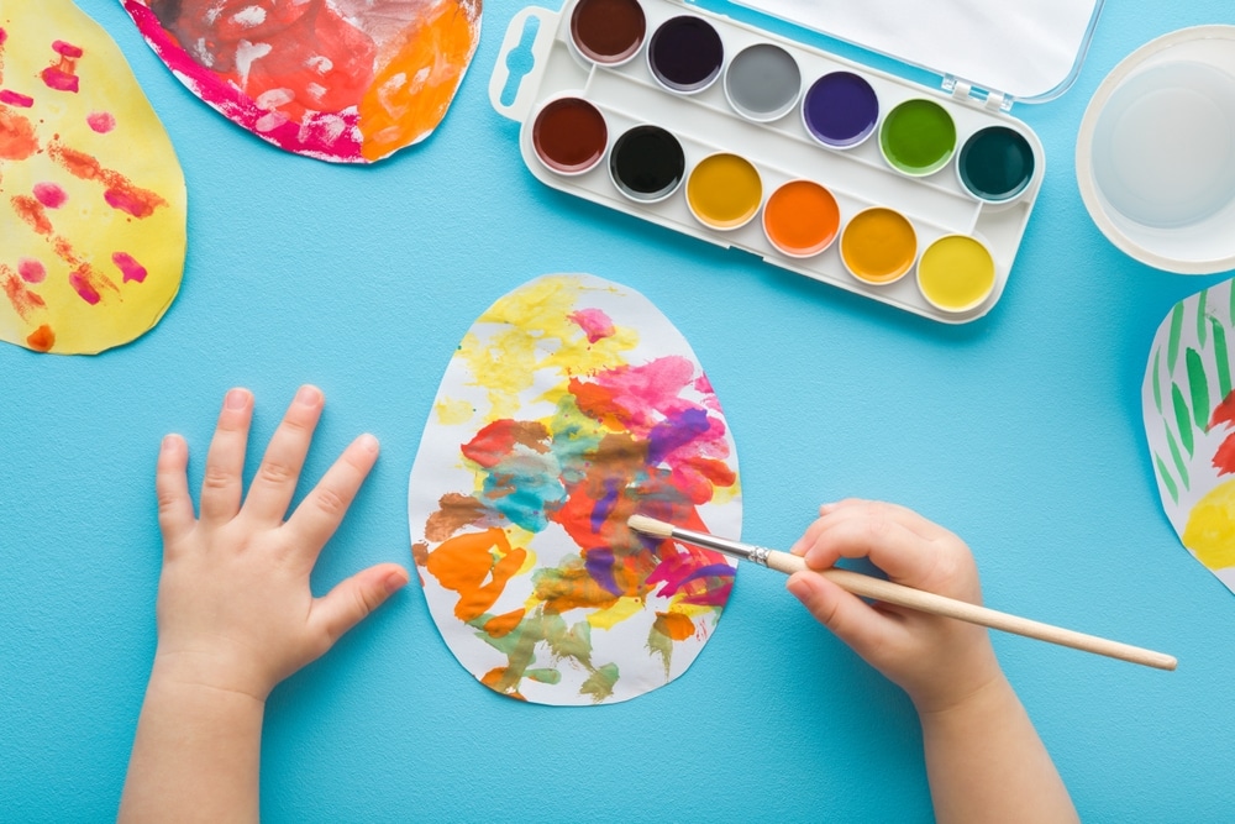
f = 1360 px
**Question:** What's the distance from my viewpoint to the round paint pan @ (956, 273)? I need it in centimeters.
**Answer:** Its depth is about 45.9 cm.

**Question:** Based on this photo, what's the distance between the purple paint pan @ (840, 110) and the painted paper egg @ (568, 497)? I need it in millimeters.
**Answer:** Around 160 mm, point to point.

